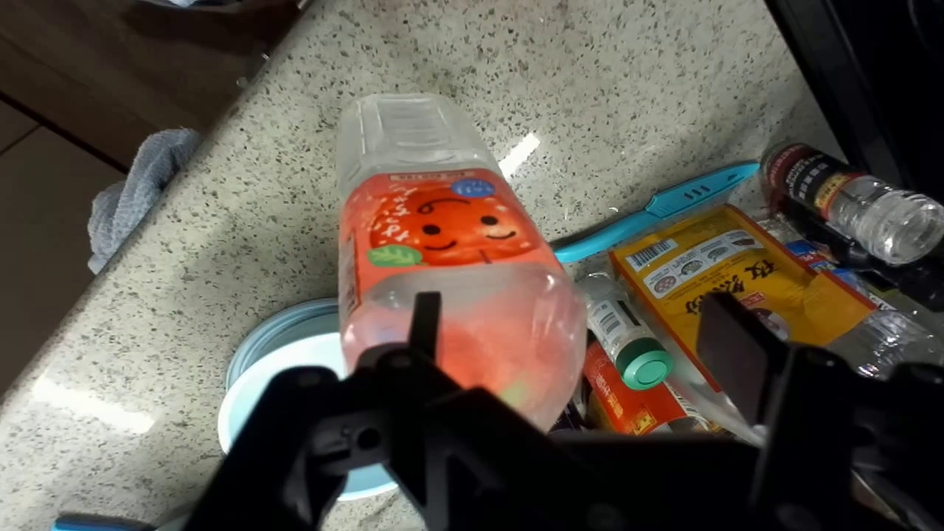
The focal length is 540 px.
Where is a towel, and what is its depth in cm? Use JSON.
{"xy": [144, 184], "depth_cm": 44.4}
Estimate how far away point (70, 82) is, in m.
1.057
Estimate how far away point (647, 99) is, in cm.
42.1
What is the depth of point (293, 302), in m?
0.446
